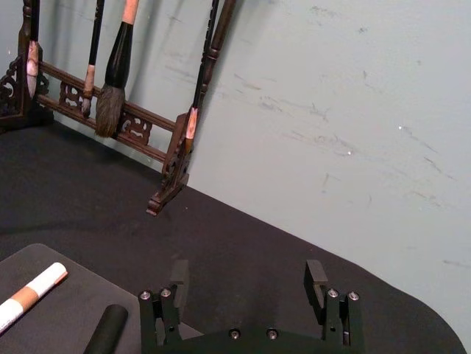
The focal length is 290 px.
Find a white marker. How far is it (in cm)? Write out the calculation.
Position in the image: (18, 304)
Edge pixels: (21, 288), (35, 303)
Span in the image = sqrt((35 - 21)**2 + (303 - 288)**2) = 21 px
Physical span ~ 1.5 cm
Depth = focal length * physical span / span in the image = 290 * 1.5 / 21 = 20.7 cm
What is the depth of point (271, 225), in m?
0.432
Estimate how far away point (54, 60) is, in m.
0.448
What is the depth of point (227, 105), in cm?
39.1
